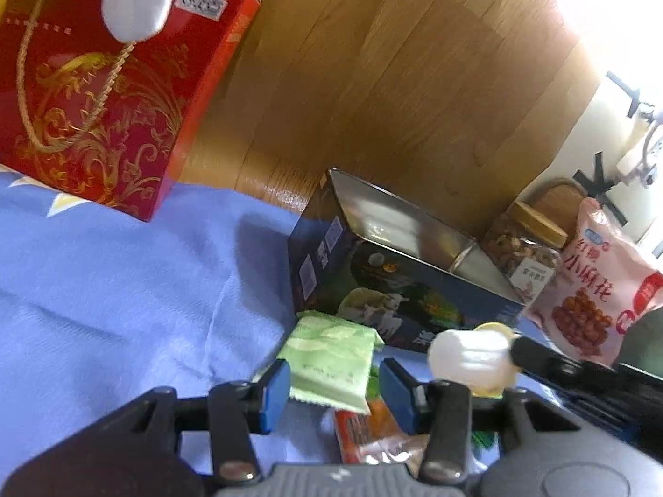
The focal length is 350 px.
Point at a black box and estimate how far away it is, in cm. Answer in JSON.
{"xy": [371, 258], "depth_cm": 22.7}
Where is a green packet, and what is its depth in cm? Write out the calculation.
Pixel: (327, 351)
Opposite edges: (280, 350), (370, 369)
Apparent size = √((370 − 280)² + (369 − 350)²) = 92 px
Actual size ≈ 5.3 cm
Distance from the camera = focal length × actual size / apparent size = 350 × 5.3 / 92 = 20.2 cm
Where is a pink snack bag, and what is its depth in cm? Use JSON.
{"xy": [607, 283], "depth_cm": 41.9}
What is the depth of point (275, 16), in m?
0.249
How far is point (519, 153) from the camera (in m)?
0.381
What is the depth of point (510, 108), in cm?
33.6
